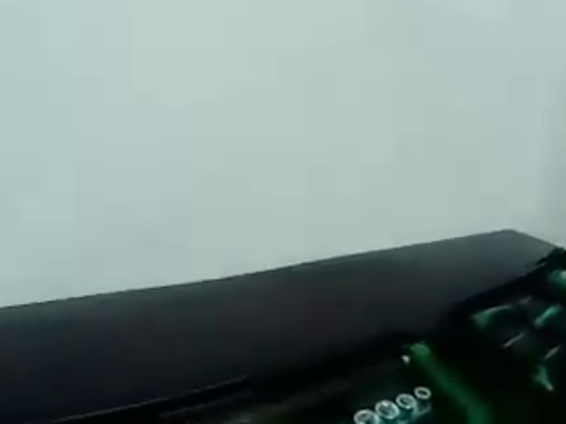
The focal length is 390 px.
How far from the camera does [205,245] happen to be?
0.36m

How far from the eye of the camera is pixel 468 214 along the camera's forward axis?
0.56 metres

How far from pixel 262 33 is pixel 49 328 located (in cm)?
31.6

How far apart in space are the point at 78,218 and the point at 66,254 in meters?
0.04

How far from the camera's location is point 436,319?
0.756ft

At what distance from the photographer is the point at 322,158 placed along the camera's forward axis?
403mm

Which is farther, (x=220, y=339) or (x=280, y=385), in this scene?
(x=220, y=339)

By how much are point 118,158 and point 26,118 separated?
0.09 metres

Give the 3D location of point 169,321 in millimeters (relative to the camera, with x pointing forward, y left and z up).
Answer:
(251, 79, -76)

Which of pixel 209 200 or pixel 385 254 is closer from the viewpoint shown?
pixel 209 200

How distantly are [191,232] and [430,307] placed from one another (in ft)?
0.72

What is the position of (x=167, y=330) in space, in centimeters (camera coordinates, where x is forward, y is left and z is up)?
(23.7, 7.6, -7.8)

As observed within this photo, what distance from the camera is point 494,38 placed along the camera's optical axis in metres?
0.51

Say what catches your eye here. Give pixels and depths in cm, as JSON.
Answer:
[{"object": "open toolbox", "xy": [456, 388], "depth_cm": 16.4}]

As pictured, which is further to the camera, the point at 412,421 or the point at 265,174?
the point at 265,174

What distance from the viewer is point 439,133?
1.593 ft

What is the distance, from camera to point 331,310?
27.1 centimetres

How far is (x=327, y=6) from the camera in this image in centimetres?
36.7
